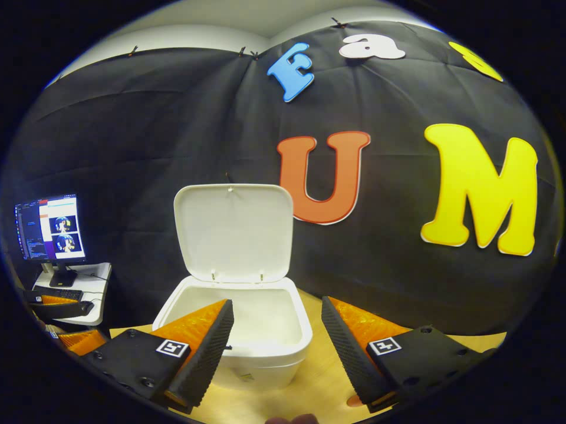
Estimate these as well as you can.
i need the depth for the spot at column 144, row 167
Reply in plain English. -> Around 68.7 cm.
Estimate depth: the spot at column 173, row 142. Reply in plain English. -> Around 70.7 cm.
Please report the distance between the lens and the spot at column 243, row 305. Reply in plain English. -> Around 33.0 cm.
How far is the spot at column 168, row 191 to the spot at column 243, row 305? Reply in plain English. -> Just about 68.1 cm.
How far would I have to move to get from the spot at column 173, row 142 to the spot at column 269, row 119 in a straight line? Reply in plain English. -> approx 45.8 cm
